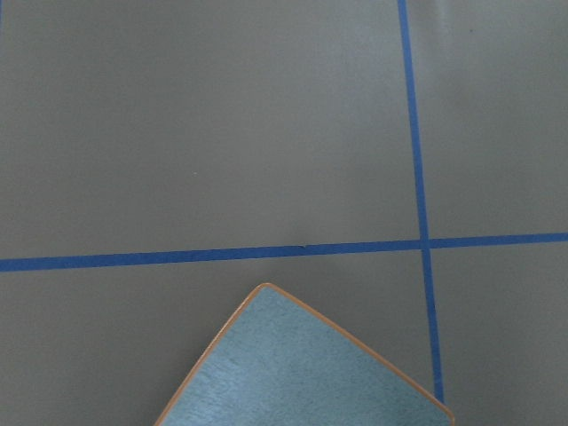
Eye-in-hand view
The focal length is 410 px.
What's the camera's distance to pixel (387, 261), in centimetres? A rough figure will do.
42 centimetres.
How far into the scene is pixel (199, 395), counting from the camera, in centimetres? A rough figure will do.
31 centimetres.
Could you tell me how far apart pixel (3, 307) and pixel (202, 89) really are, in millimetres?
254 millimetres.
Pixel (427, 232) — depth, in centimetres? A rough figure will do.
44 centimetres.
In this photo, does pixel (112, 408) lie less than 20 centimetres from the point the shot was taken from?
No.
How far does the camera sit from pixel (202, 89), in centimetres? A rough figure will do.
40 centimetres.
